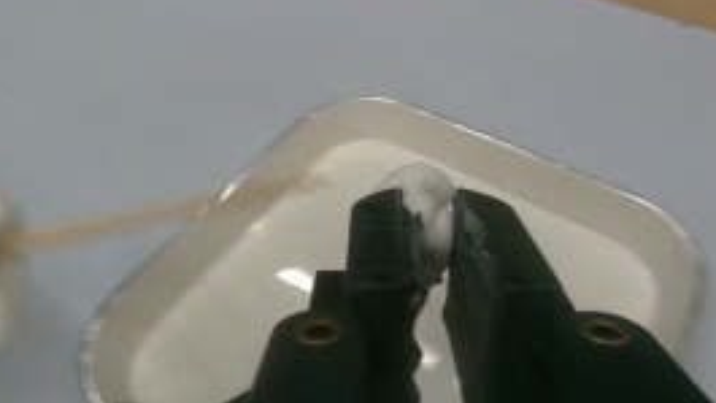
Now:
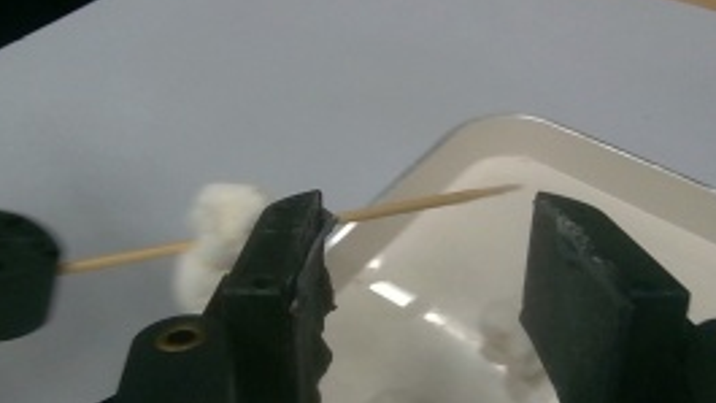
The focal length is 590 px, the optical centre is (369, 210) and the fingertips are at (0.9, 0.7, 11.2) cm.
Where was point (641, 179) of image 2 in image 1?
[492, 158]
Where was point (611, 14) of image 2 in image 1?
out of view
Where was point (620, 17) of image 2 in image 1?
out of view
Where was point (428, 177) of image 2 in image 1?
[280, 163]
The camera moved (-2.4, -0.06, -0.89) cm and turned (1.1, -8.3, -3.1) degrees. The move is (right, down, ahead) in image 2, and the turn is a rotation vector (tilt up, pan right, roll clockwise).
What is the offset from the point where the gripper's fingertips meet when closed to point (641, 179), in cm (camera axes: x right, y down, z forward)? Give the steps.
Same point in image 1: (492, 158)
Lens distortion: small
Corrected for the turn = (492, 158) rotated by (-1.1, 8.3, 3.1) degrees = (587, 177)
Parallax in x = 587 − 641 = -54 px
Pixels from centre = 587 − 369 = 218 px
Depth = (focal length × move right − pixels from centre × move ahead) / parallax = (590 × (-2.4) − 218 × (-0.89)) / (-54) = (-1416 − (-194.02)) / (-54) = -1221.98 / (-54) = 22.6 cm
Right of the camera = (x − centre x) × depth / focal length = (641 − 369) × 22.6 / 590 = 10.4 cm
Down from the camera = (y − centre y) × depth / focal length = (179 − 210) × 22.6 / 590 = -1.2 cm
Offset = (right, down, depth) − fingertips = (10.4, -1.2, 22.6) − (0.9, 0.7, 11.2) = (9.5, -1.9, 11.4) cm
Between the fingers? no
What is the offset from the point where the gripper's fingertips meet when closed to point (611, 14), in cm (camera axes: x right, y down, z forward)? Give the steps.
Same point in image 1: out of view, so can't triangulate
Depth by eye ≈ 31.5 cm
Right of the camera ≈ 13.1 cm
Down from the camera ≈ -10.5 cm
Offset = (right, down, depth) − fingertips = (13.1, -10.5, 31.5) − (0.9, 0.7, 11.2) = (12.2, -11.2, 20.3) cm
Between the fingers? no
